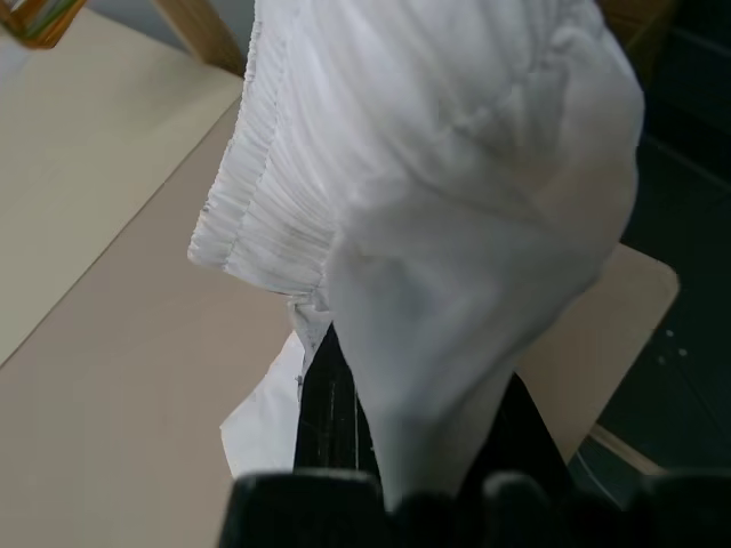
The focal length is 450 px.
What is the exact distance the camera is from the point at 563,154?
0.09 m

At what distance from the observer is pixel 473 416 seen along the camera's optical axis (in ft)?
0.23

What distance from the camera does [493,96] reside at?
9.0 cm

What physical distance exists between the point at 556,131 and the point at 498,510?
2.77 inches

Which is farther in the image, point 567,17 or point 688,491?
point 567,17

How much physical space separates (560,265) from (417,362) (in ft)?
0.11

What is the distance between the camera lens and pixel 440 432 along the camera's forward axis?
0.07 metres

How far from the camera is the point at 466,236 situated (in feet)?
0.29

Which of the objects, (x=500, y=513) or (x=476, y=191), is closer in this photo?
(x=500, y=513)

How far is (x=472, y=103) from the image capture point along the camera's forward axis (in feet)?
0.30

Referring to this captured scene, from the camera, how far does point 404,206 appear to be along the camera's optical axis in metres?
0.09

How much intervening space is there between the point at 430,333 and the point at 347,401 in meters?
0.02

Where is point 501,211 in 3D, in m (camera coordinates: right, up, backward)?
(0.028, 0.012, -0.088)

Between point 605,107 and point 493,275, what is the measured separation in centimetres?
3.8

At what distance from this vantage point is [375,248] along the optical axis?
0.302 ft

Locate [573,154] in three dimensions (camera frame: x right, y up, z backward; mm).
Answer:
(41, 23, -87)

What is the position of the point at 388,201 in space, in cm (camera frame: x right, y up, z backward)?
(0.6, 1.5, -9.5)

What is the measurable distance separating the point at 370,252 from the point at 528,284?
3.1 centimetres

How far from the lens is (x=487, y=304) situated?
0.08 metres
